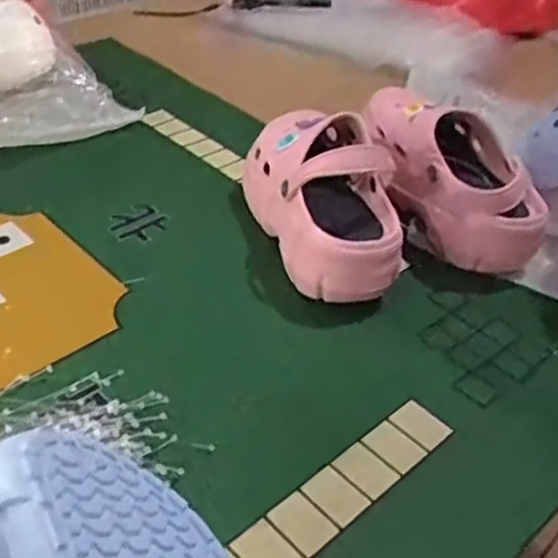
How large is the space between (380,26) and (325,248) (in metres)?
0.642

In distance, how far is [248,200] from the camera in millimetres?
717

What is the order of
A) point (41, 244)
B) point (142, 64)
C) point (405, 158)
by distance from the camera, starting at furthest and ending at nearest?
point (142, 64) > point (405, 158) > point (41, 244)

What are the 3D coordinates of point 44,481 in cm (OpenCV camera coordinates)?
(-8.0, 6.9, 23.8)

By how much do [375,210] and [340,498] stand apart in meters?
0.263

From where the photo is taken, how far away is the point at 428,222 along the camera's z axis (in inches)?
26.96

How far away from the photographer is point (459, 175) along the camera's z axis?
2.140ft

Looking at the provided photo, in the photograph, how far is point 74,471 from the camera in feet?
0.845

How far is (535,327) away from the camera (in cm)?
62.9

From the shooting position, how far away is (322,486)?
491mm

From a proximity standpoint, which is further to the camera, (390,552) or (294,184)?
(390,552)

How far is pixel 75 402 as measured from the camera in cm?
50.9

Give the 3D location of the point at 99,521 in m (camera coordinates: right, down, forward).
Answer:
(-0.063, 0.086, 0.248)

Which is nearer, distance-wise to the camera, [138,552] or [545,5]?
[138,552]

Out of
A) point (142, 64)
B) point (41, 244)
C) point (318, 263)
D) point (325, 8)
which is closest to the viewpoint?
point (318, 263)

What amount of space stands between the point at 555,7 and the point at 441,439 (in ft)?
2.839

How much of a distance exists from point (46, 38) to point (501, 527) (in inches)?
29.88

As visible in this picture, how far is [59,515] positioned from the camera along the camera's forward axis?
0.757 feet

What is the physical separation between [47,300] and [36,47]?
38.6cm

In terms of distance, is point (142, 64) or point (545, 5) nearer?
point (142, 64)

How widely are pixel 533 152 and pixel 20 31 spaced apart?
598 millimetres

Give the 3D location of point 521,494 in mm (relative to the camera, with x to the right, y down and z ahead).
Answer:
(239, 212, 697)

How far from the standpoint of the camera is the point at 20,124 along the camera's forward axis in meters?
0.729
